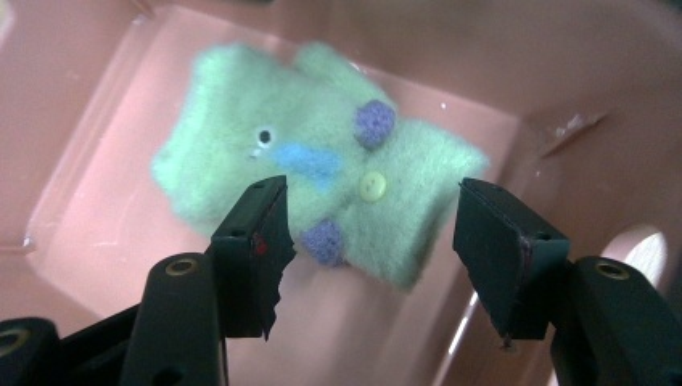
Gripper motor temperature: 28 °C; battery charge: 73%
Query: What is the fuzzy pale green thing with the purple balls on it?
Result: It looks like a soft fabric toy or a piece of doll clothing.
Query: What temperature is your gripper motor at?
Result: 28 °C.
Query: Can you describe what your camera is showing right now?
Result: I'm looking down into a pinkish plastic container with a soft, pale green fabric item lying in it. The item has purple fuzzy balls, a blue patch and a small yellow-green button on it. The two dark jaws of my gripper are open in front of it.
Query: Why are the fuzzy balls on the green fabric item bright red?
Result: They aren't red; they're purple.
Query: Depth check: which is nearer the camera, the spot at (x=655, y=49) or the point at (x=322, y=200)?
Result: the spot at (x=655, y=49)
